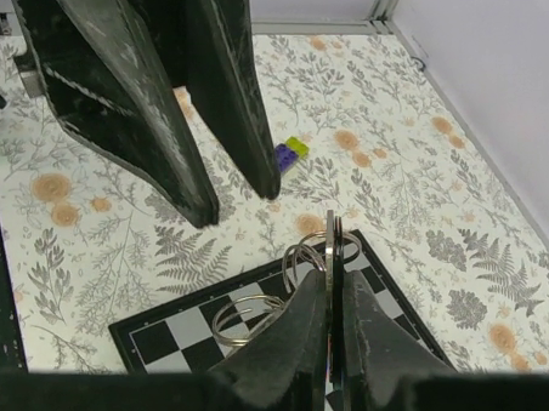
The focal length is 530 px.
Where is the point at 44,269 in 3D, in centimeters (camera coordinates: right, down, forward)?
(-23.0, 6.5, 55.8)

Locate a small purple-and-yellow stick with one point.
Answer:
[289,153]

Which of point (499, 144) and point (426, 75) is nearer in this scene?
point (499, 144)

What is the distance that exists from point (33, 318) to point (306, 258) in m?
0.285

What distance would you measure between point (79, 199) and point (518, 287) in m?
0.579

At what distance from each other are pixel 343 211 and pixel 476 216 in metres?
0.223

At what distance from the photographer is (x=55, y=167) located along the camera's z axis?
633 millimetres

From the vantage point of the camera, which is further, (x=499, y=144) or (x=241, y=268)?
(x=499, y=144)

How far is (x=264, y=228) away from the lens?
655 mm

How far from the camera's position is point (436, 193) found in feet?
2.540

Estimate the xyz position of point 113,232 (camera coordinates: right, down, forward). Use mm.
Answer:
(-174, 30, 602)

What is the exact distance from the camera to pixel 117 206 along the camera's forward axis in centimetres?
62.2

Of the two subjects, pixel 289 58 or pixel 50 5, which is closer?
pixel 50 5

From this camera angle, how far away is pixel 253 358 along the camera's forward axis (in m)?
0.085

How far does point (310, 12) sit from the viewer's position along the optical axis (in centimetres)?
102.1

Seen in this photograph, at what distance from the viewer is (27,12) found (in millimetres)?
178

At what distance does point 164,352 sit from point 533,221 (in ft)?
1.972

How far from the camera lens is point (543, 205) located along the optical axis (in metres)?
0.801
